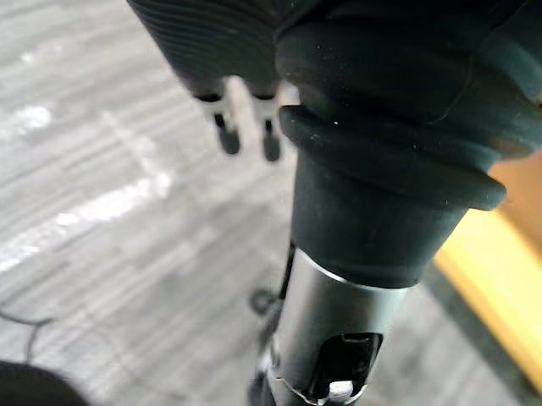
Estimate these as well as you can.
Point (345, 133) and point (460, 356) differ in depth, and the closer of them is point (345, 133).
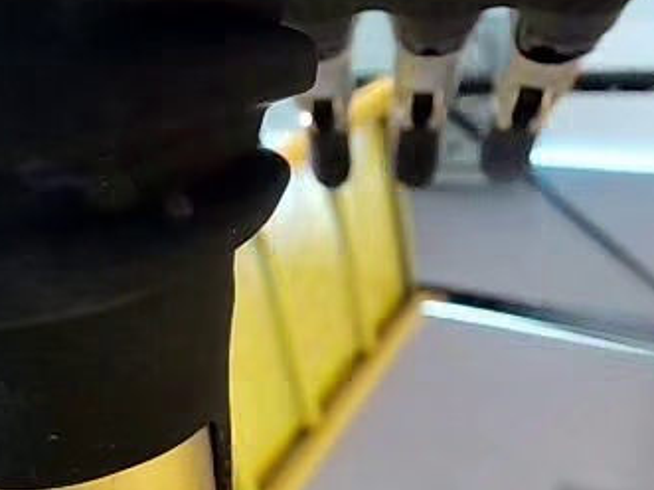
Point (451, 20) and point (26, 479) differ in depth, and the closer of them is point (26, 479).
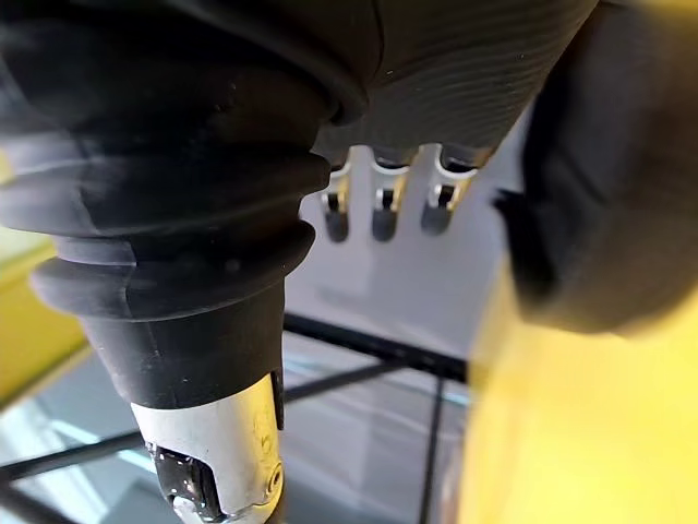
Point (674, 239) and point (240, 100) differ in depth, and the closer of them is point (240, 100).
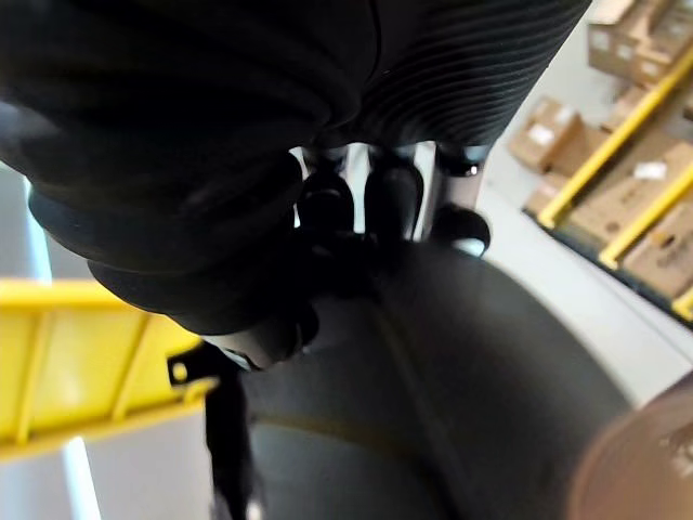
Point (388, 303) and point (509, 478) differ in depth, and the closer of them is point (509, 478).
